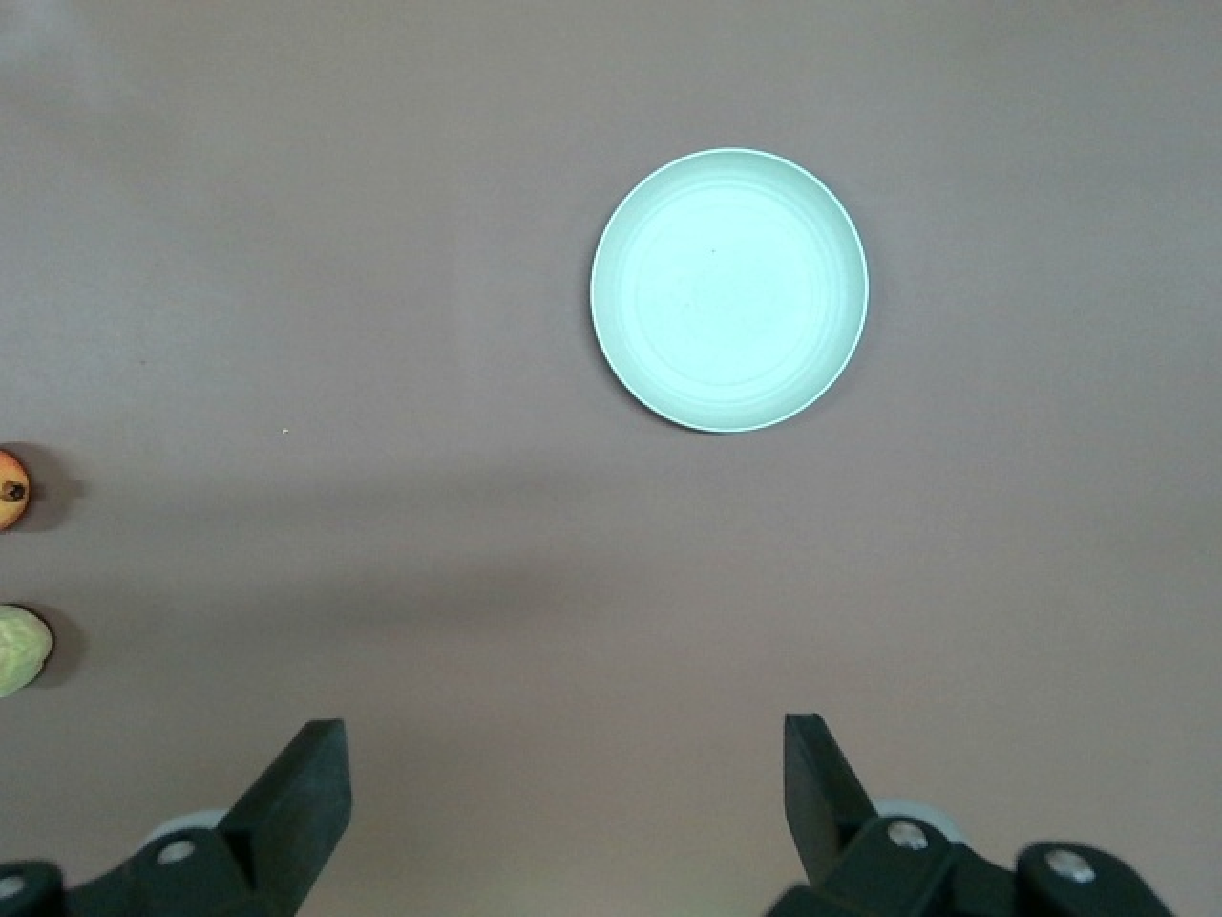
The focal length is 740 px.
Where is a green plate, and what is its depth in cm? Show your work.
Position in the image: (726, 291)
Edges: (728, 148), (728, 432)
Size in pixels = 432 − 148 = 284 px
True size ≈ 23.0 cm
Depth = focal length × true size ÷ size in pixels = 740 × 23.0 ÷ 284 = 59.9 cm
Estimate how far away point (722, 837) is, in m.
0.68
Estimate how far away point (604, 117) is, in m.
0.60
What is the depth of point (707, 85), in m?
0.60
